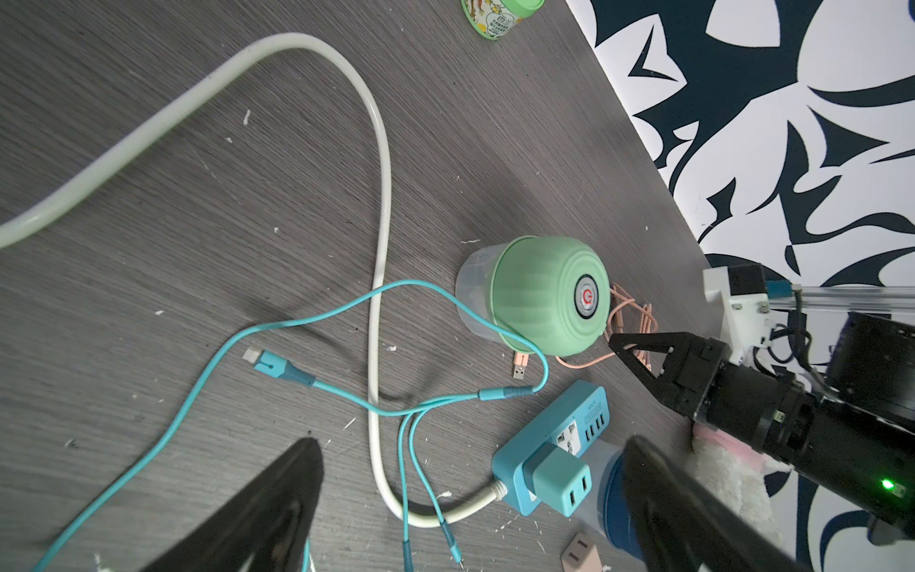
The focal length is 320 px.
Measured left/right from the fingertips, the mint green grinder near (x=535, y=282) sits 1.8 inches right.
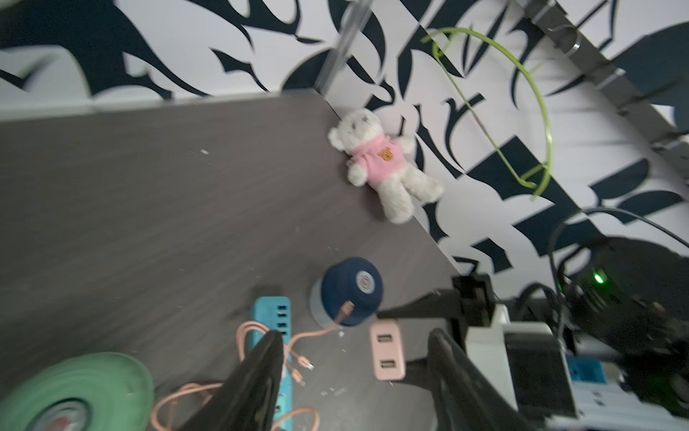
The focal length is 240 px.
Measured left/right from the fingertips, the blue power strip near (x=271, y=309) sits 4.4 inches left.
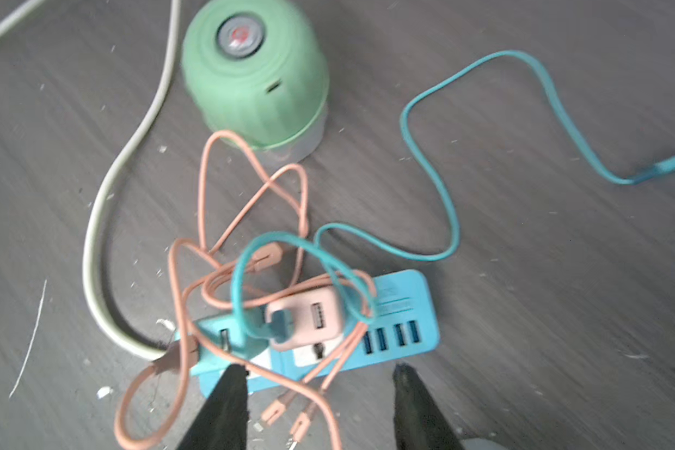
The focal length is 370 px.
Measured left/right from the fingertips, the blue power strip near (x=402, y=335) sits 1.6 inches right.
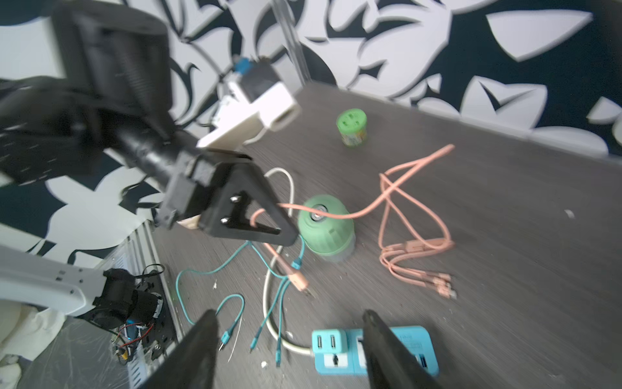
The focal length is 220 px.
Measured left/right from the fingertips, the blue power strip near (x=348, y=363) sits 2.6 inches right.
